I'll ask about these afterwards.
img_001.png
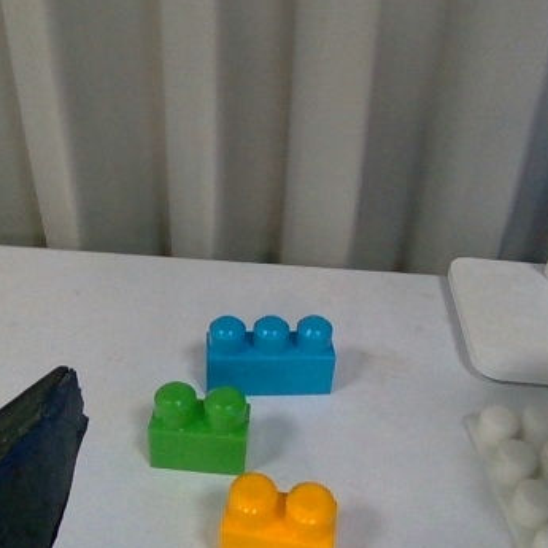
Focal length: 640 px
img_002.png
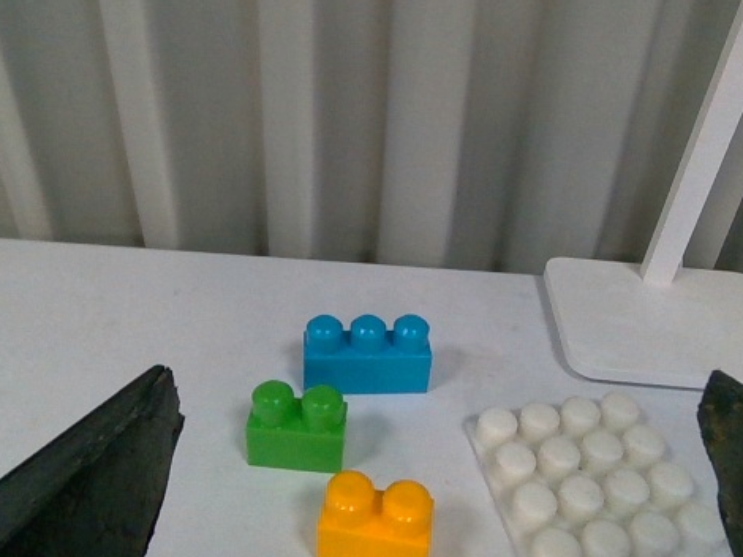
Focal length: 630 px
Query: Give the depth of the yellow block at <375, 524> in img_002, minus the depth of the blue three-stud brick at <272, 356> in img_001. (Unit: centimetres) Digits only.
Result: -11.7
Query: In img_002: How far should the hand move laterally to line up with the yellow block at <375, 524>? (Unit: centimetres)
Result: 0.9 to the left
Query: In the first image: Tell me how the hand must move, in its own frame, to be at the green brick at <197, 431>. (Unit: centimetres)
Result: 6.1 to the left, 22.4 down, 22.2 forward
